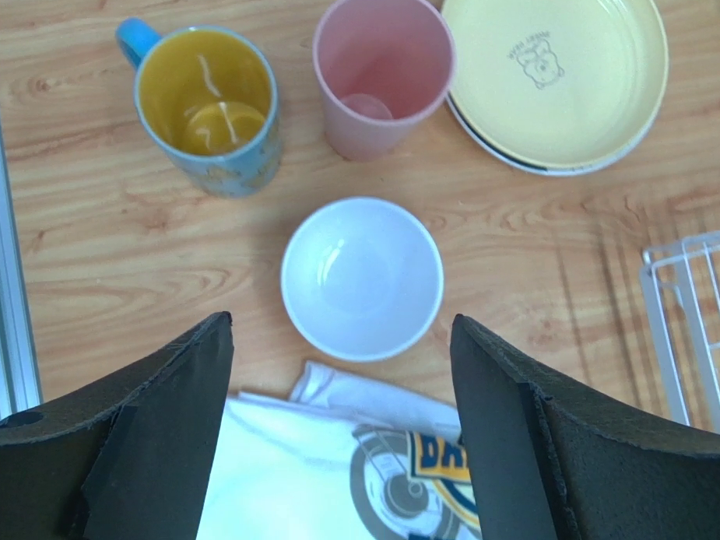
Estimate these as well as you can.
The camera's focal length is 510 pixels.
For someone facing the lens head-on, which arm, left or right, could reach the light-blue mug located at [206, 104] without crossing their body?
right
Which side of the pink cup located at [380, 70], left or right as the camera sees it, would you poke so that it slides closer to the light-blue mug located at [206, 104]?
right
